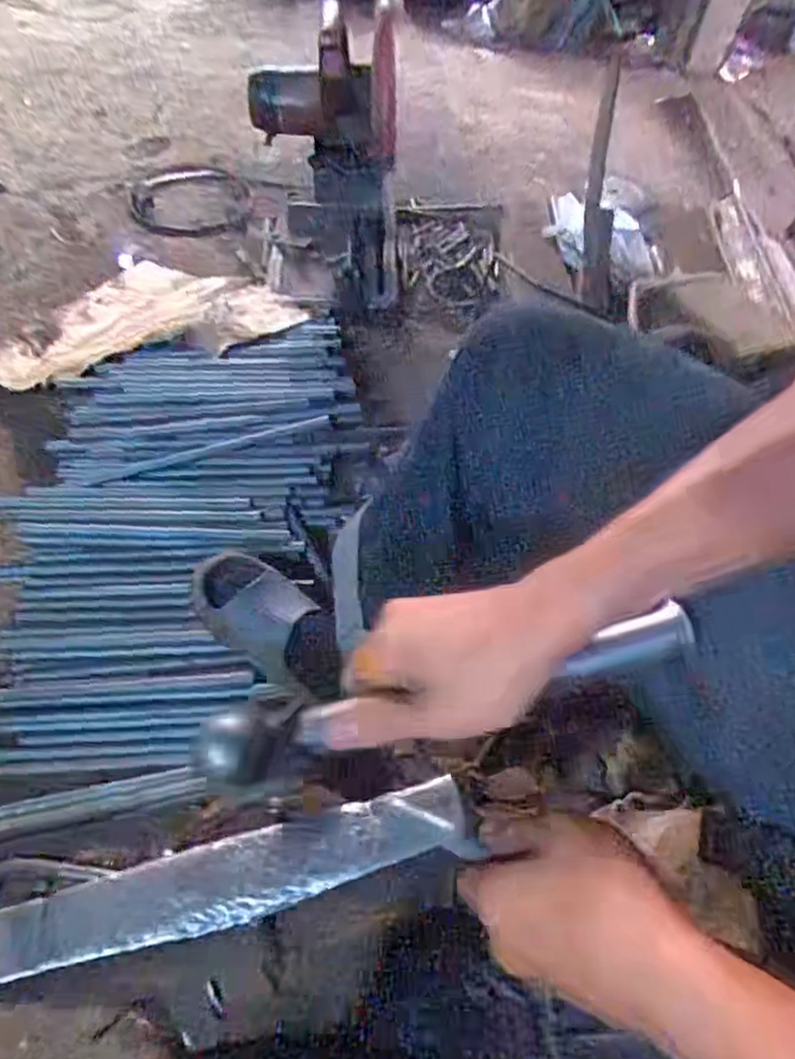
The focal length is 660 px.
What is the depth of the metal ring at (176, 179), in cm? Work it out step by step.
Opposite edges: (129, 202), (250, 202)
True span ≈ 29.0 cm
Span in the image = 250 − 129 = 121 px
Distance from the camera = focal length × true span ÷ span in the image = 660 × 29.0 ÷ 121 = 158.2 cm
